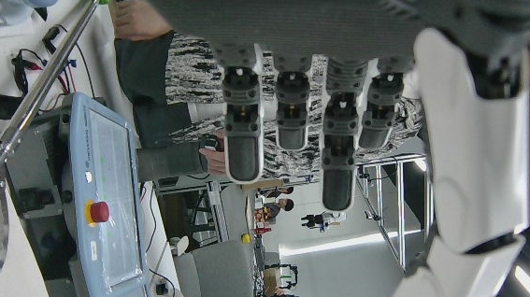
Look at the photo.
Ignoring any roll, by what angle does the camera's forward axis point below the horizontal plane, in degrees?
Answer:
5°.
